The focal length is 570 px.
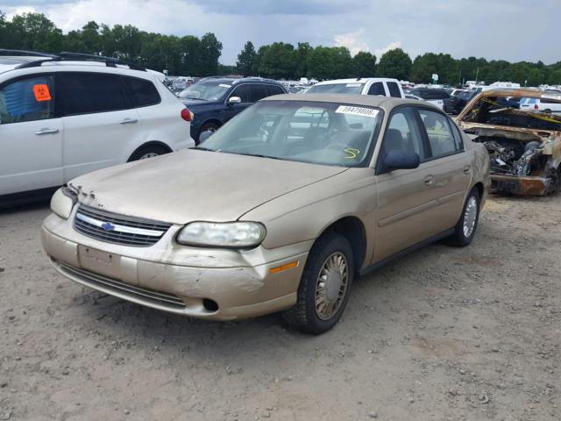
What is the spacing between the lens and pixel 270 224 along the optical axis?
335cm

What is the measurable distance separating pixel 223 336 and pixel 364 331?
3.26 feet

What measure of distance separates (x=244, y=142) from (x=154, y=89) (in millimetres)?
3386

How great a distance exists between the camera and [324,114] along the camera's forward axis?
4703 mm

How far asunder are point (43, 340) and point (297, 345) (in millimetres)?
1638

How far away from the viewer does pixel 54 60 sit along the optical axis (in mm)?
6699

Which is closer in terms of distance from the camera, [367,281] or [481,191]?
[367,281]

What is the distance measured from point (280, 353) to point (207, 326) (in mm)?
594

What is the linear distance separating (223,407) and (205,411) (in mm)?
100

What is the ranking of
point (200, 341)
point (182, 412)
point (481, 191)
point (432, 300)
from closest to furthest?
point (182, 412), point (200, 341), point (432, 300), point (481, 191)

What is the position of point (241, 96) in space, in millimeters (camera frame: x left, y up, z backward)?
(895, 2604, -13094)

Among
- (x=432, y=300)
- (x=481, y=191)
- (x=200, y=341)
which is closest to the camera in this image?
(x=200, y=341)

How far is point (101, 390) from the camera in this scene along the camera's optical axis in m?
3.15

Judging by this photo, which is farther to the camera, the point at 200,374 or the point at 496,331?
the point at 496,331

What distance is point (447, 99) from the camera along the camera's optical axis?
30.4 m

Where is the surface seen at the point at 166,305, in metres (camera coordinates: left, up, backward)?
(0.68, -0.56, -3.38)

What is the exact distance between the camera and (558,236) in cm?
700

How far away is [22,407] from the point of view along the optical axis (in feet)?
9.78

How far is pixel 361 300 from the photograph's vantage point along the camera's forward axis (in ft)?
15.1

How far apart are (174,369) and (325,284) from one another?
1.11 meters

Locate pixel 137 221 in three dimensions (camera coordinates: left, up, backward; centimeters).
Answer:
(86, -7, -342)

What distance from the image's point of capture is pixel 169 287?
326 centimetres
